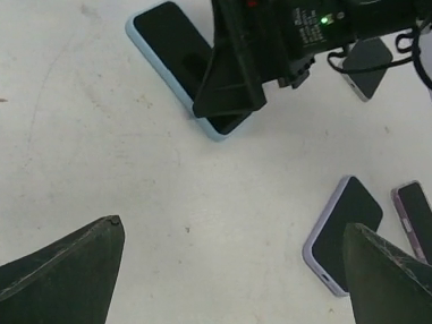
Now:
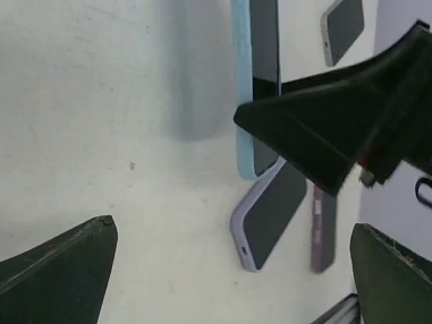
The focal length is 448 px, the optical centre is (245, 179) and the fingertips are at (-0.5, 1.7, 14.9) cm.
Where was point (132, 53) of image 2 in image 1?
[162, 153]
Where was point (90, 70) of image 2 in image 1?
[133, 174]
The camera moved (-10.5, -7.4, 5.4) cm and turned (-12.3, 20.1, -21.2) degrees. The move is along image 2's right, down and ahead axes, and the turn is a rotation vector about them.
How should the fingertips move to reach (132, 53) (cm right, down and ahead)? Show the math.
Match in image 1: (162, 153)
Lens distortion: small
Without the rotation = (162, 153) rotated by (12.3, -20.1, 21.2) degrees = (14, -23)
Disparity in x = 14 − 132 = -118 px
Pixels from centre = 14 − 245 = -231 px
Depth = (focal length × move right − pixels from centre × move ahead) / disparity = (448 × (-10.5) − (-231) × 5.4) / (-118) = (-4704 − (-1247.4)) / (-118) = -3456.6 / (-118) = 29.3 cm
Right of the camera ≈ -7.5 cm
Down from the camera ≈ -8.3 cm
From the fingertips = (right, down, depth) − fingertips = (-7.5, -8.3, 29.3) − (-0.5, 1.7, 14.9) = (-7.0, -10.0, 14.4) cm
If I closed now, would that point be between the fingertips? no
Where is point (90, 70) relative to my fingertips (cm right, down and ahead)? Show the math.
Match in image 1: (133, 174)
Lens distortion: small
Without the rotation = (133, 174) rotated by (12.3, -20.1, 21.2) degrees = (-32, -15)
Disparity in x = -32 − 90 = -122 px
Pixels from centre = -32 − 245 = -277 px
Depth = (focal length × move right − pixels from centre × move ahead) / disparity = (448 × (-10.5) − (-277) × 5.4) / (-122) = (-4704 − (-1495.8)) / (-122) = -3208.2 / (-122) = 26.3 cm
Right of the camera = (x − centre x) × depth / focal length = (90 − 245) × 26.3 / 448 = -9.1 cm
Down from the camera = (y − centre y) × depth / focal length = (70 − 179) × 26.3 / 448 = -6.4 cm
From the fingertips = (right, down, depth) − fingertips = (-9.1, -6.4, 26.3) − (-0.5, 1.7, 14.9) = (-8.6, -8.1, 11.4) cm
If I closed now, would that point be between the fingertips? no
